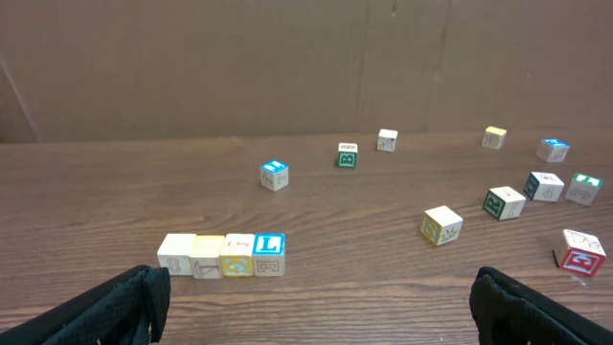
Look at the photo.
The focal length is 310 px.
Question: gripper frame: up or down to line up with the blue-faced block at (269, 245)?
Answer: The gripper should go down.

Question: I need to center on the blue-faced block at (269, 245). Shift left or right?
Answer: Going by the photo, left.

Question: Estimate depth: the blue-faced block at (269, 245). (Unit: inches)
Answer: Depth: 11.9 in.

